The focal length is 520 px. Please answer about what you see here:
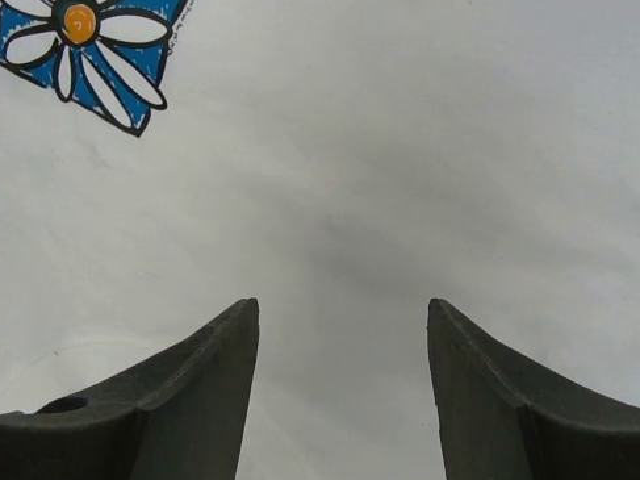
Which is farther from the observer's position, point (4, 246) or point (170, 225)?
point (4, 246)

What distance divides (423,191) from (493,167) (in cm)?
2.6

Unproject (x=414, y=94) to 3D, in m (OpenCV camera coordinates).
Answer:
(0.034, -0.052, 0.182)

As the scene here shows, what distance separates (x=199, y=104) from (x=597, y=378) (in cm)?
18.6

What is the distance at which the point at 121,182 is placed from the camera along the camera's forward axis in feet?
0.74

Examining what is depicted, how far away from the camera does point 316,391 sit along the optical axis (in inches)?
8.90

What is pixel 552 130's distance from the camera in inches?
6.76

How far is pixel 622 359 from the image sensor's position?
0.602ft

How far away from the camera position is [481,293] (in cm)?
19.3

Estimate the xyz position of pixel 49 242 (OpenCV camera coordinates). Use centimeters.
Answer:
(-12.6, 0.1, 24.6)

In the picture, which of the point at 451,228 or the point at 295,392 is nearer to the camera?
the point at 451,228

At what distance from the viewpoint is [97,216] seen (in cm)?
23.4

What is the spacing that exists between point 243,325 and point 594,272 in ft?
0.42

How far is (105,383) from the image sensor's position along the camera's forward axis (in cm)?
8.9

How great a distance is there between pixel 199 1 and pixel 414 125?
93mm

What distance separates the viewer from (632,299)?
17.7 cm

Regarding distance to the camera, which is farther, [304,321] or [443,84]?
[304,321]

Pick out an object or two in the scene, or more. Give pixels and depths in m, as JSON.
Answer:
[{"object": "shirt", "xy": [451, 122], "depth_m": 0.181}]
